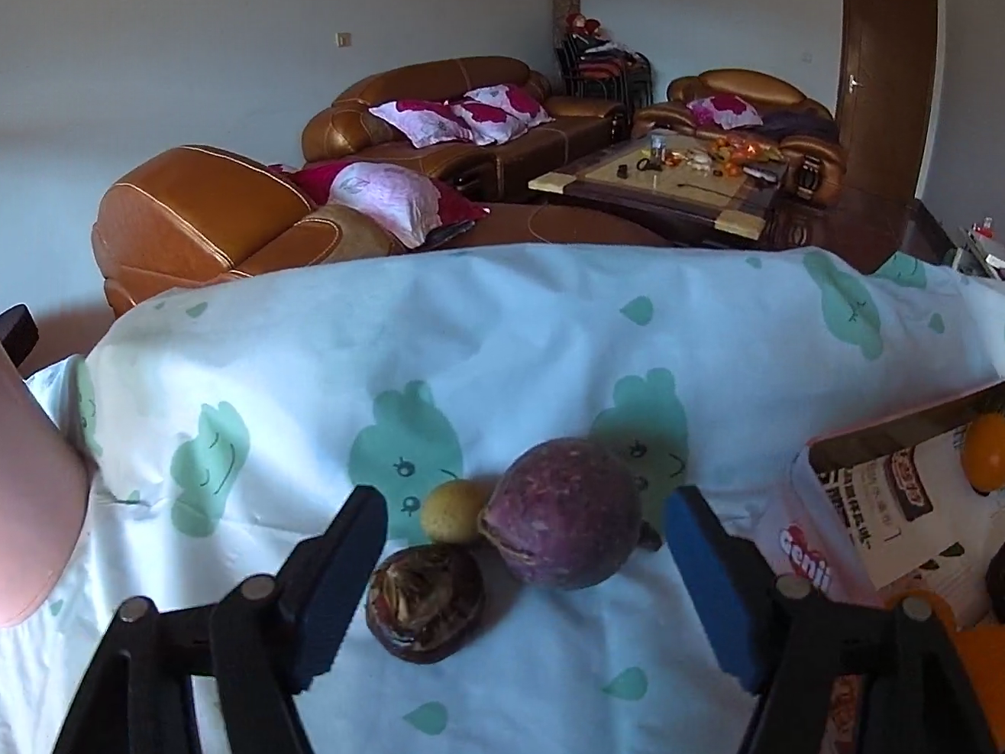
1. How far apart are the small yellow fruit located at (450,511) and the worktop located at (460,339) in real space, point to point?
A: 1.1 inches
B: 4.0 inches
C: 2.6 inches
D: 1.7 inches
C
2. How broad is the purple fruit located at (567,512)?
A: 8.3 inches
B: 1.9 inches
C: 4.0 inches
B
3. Estimate the true distance between the purple fruit located at (567,512) and the dark brown fruit located at (423,600).
A: 8.1 inches
B: 2.0 inches
C: 1.0 inches
D: 4.0 inches
B
4. Which is closer to where the photo was taken from, the purple fruit located at (567,512) or the worktop located at (460,339)?
A: the worktop
B: the purple fruit
B
5. I want to know how far the small yellow fruit located at (450,511) is from the camera.
A: 3.7 inches
B: 6.1 inches
B
